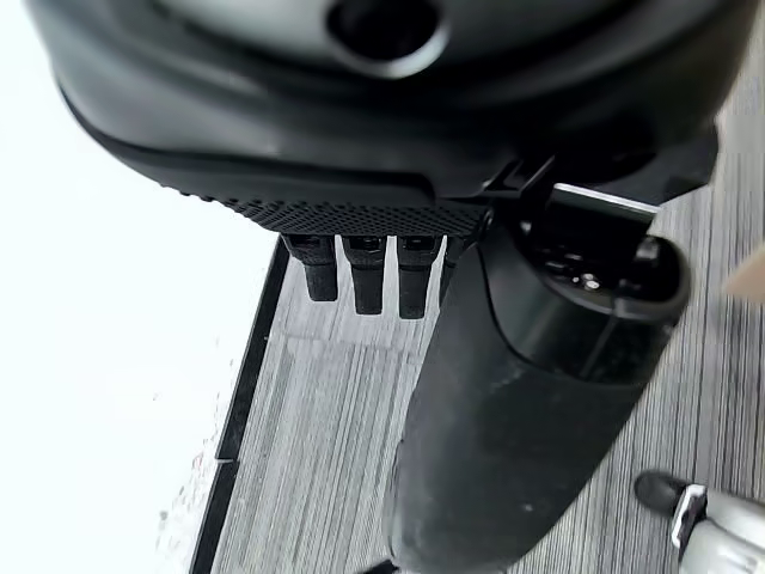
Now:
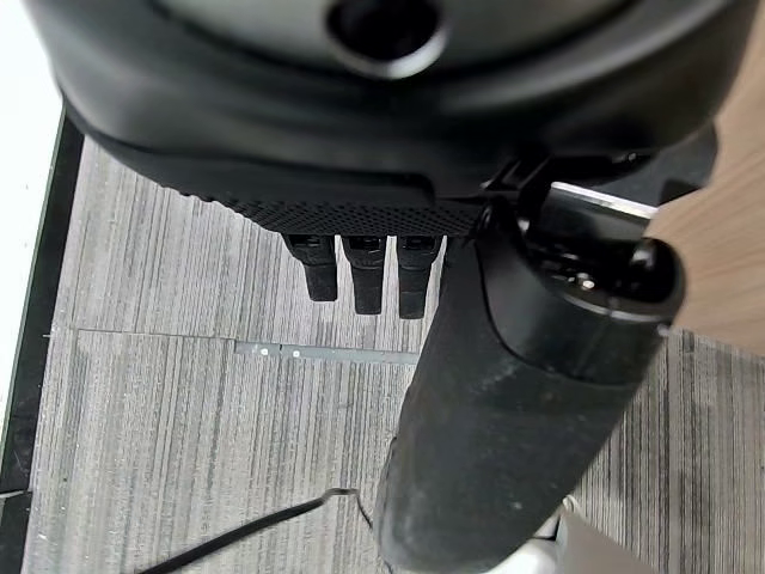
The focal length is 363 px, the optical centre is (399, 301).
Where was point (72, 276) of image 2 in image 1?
[288, 293]
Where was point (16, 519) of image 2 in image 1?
[225, 483]
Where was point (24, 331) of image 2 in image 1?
[253, 334]
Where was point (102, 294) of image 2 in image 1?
[308, 308]
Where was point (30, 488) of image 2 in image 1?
[238, 459]
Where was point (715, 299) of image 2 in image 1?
out of view
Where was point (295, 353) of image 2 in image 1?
hidden
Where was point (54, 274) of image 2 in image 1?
[276, 290]
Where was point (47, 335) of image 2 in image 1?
[266, 338]
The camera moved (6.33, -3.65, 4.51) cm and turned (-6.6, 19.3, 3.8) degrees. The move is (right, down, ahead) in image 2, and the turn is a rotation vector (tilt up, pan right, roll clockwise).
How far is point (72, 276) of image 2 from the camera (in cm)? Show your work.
Match in image 1: (288, 293)
Lens distortion: small
With the camera's turn undone = (288, 293) rotated by (6.6, -19.3, -3.8) degrees = (128, 258)
Disparity in x = 128 − 72 = 56 px
Pixels from centre = 128 − 399 = -271 px
Depth = (focal length × move right − pixels from centre × move ahead) ÷ disparity = (363 × 6.33 − (-271) × 4.51) ÷ 56 = (2297.79 − (-1222.21)) ÷ 56 = 3520 ÷ 56 = 62.9 cm
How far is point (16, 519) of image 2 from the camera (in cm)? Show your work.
Match in image 1: (225, 483)
Lens distortion: too large to triangulate
Estimated depth ≈ 56.6 cm
